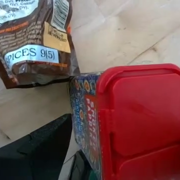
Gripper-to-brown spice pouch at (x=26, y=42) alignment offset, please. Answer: left 0.057 m, then up 0.050 m
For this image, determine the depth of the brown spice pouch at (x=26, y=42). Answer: 0.093 m
